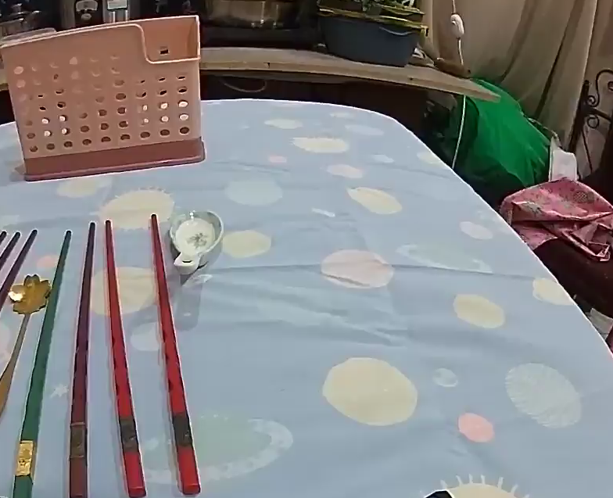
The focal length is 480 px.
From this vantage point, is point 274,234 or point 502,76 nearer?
point 274,234

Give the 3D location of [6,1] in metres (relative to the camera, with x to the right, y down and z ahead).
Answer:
(-0.853, -0.844, 1.165)

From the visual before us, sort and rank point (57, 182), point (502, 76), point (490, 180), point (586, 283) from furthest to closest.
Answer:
point (502, 76), point (490, 180), point (586, 283), point (57, 182)

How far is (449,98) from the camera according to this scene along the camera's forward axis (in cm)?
110.6

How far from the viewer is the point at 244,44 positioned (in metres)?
1.051

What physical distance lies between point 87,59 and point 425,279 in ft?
1.122

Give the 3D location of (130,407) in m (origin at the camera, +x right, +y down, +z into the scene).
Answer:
(-0.081, 0.072, 0.205)

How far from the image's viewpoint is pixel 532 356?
272 millimetres

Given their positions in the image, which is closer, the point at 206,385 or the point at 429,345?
the point at 206,385

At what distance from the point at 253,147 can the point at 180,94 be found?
0.105 metres

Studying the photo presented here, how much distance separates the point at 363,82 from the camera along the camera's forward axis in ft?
3.336

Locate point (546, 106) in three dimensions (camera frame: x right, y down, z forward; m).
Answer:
(0.788, -0.503, 1.413)

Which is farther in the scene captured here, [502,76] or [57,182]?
[502,76]

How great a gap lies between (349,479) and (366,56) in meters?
0.983

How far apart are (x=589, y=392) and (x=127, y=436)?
262mm

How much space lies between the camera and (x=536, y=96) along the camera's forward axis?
142.6 centimetres

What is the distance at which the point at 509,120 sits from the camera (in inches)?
44.85

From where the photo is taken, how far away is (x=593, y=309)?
105.0 centimetres

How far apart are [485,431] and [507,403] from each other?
1.03 inches

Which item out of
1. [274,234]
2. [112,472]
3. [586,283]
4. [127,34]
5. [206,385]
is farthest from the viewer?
[586,283]

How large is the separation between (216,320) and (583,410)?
0.221 meters

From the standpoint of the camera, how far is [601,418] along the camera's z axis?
0.234 m

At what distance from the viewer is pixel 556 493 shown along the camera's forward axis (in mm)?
188
